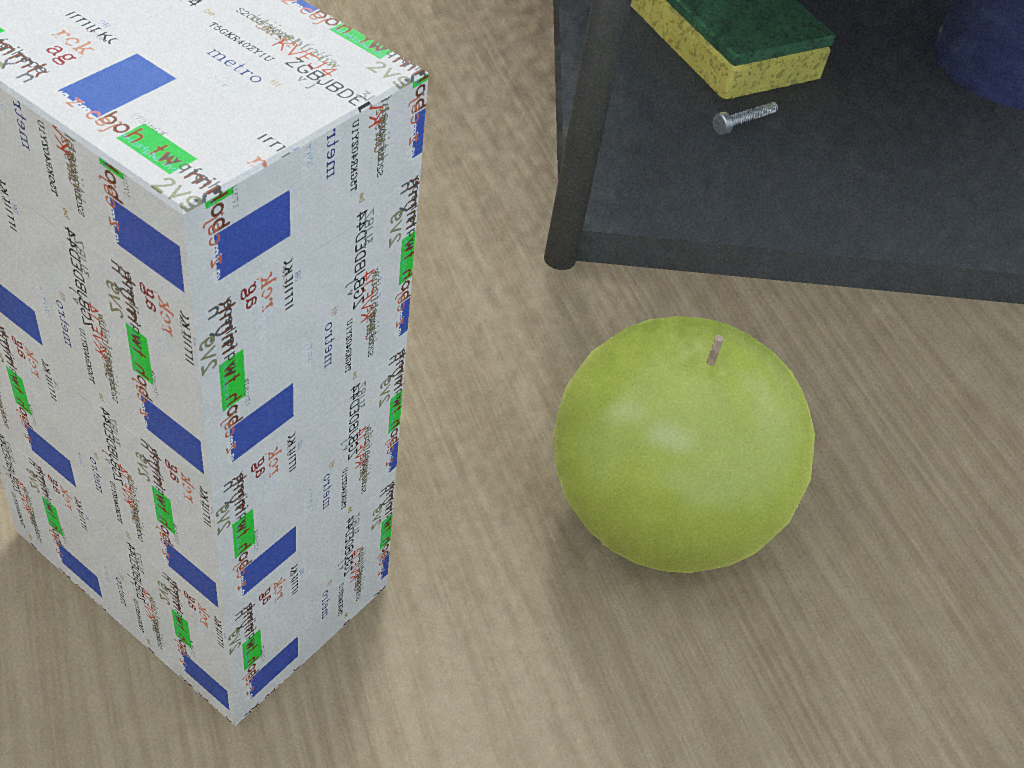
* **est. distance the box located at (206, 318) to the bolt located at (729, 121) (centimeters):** 35.0
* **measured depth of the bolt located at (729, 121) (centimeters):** 52.2
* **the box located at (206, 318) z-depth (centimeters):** 22.3
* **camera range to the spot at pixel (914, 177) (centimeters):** 52.5
